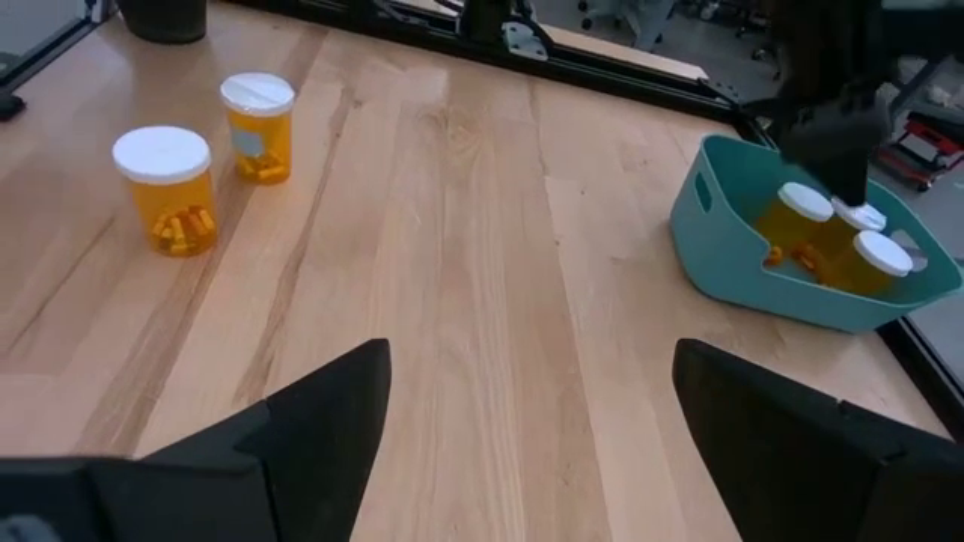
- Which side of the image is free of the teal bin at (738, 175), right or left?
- Left
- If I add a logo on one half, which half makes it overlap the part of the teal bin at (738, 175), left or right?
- Right
